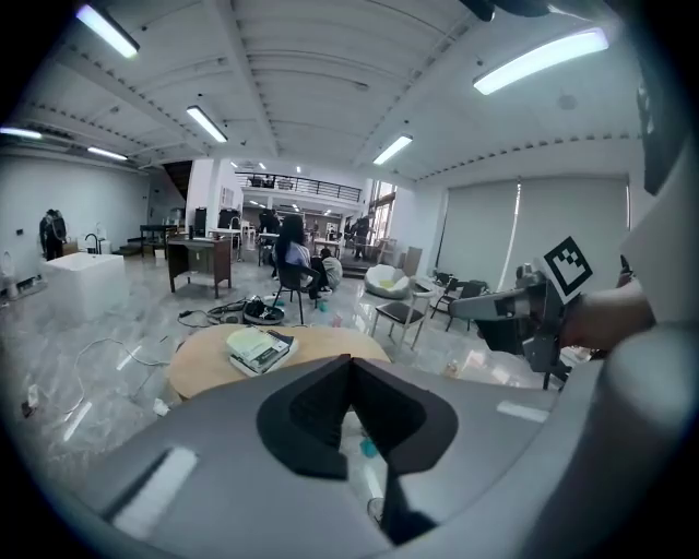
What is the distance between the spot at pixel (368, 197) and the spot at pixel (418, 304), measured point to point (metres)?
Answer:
4.09 m or so.
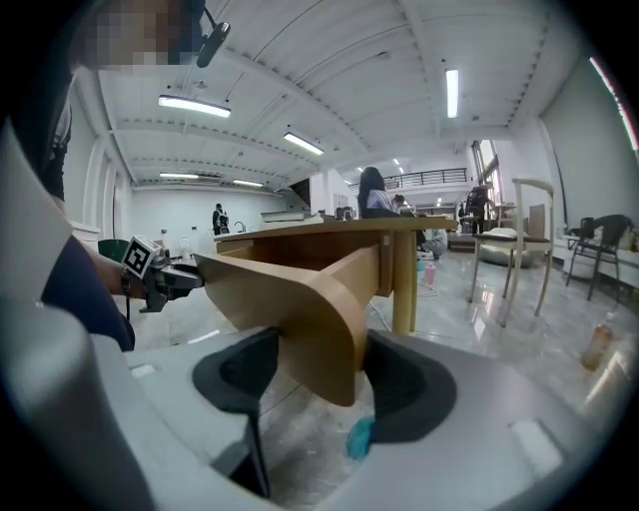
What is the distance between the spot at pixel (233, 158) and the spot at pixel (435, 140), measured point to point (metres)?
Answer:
5.52 m or so.
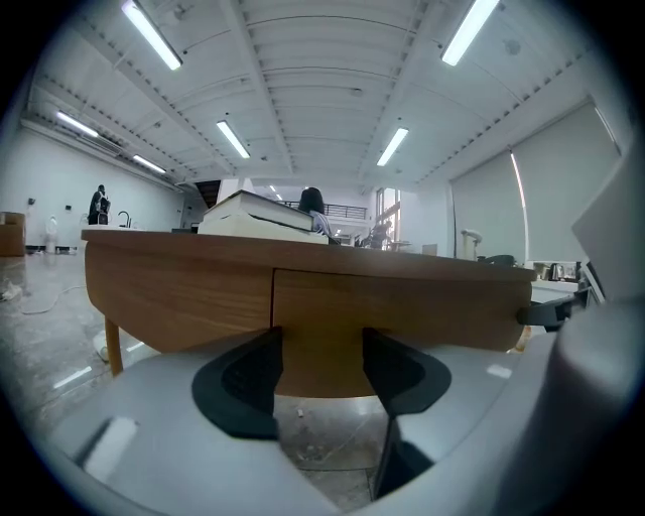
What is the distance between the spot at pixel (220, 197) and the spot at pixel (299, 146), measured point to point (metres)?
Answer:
3.04 m or so.
